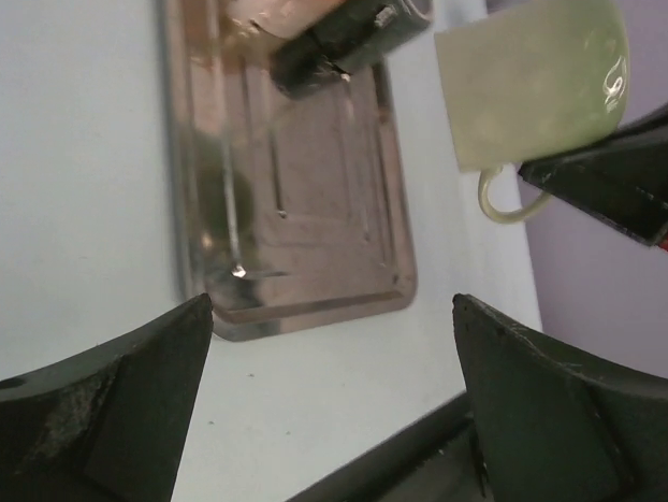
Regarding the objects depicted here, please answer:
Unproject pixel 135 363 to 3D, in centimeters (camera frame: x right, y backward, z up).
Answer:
(-4.5, -9.4, -2.5)

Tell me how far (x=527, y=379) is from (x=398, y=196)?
37.0 cm

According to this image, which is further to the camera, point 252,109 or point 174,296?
point 252,109

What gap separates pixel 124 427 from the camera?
0.291ft

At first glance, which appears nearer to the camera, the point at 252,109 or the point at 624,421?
the point at 624,421

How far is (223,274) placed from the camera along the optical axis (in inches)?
10.88

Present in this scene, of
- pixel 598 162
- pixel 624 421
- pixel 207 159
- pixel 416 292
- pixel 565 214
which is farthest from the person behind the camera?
pixel 565 214

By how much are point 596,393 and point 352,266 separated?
31.1 centimetres

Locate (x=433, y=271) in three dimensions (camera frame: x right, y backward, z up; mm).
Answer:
(115, -487, -24)

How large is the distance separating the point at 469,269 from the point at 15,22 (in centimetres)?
50.8

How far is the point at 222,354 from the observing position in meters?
0.268

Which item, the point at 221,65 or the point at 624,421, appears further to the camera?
the point at 221,65

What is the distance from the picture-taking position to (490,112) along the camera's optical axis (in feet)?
0.716

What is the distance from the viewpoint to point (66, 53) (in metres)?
0.227

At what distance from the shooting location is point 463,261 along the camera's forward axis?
0.550 meters

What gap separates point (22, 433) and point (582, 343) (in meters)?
0.873

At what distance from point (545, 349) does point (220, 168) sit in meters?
0.246

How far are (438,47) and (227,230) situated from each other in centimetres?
17.1

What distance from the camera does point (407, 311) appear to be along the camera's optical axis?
0.433 m

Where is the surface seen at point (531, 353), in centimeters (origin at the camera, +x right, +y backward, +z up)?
(4.3, -9.1, -2.2)

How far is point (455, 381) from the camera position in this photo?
1.592ft

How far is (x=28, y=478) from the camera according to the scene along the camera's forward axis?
0.064 meters

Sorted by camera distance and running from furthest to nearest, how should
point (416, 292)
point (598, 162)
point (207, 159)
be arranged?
point (416, 292), point (207, 159), point (598, 162)
